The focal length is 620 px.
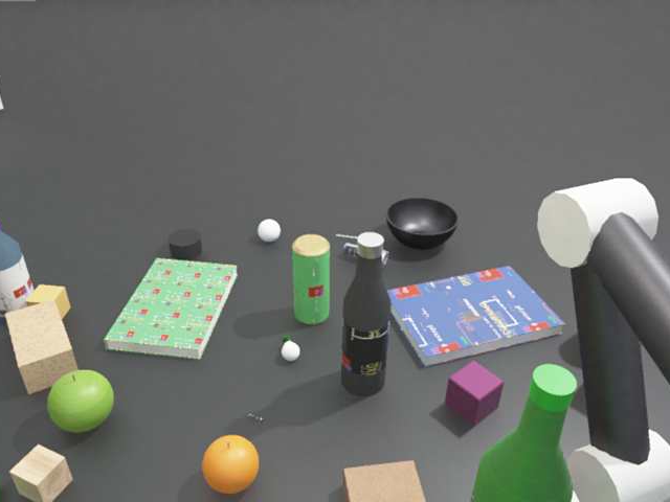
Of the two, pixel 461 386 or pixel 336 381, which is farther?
pixel 336 381

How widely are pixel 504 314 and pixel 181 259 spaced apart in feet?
1.792

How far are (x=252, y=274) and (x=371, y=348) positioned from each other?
1.105 ft

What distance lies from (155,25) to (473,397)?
2041 mm

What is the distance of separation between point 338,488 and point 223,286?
39.8cm

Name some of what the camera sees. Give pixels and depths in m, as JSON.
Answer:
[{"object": "cube", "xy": [473, 392], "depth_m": 0.772}, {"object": "bulb", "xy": [290, 349], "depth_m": 0.870}, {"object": "can", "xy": [311, 278], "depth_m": 0.894}, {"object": "book", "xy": [471, 315], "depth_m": 0.941}]

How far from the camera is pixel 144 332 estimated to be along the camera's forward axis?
90.3 centimetres

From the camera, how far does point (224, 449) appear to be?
68.8 cm

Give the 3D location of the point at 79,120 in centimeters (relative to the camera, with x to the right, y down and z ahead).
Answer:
(-64.7, -32.9, 158.0)

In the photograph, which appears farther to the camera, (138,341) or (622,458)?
(138,341)

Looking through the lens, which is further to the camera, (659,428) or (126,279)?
(126,279)

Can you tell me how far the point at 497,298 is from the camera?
97.5 cm

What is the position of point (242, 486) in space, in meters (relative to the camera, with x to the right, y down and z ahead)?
(-0.102, 0.260, 0.686)

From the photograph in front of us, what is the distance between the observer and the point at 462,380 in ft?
2.591

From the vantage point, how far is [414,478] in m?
0.692

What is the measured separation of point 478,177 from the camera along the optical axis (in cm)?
135.5

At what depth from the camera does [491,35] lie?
228.3 cm

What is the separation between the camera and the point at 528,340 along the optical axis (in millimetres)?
922
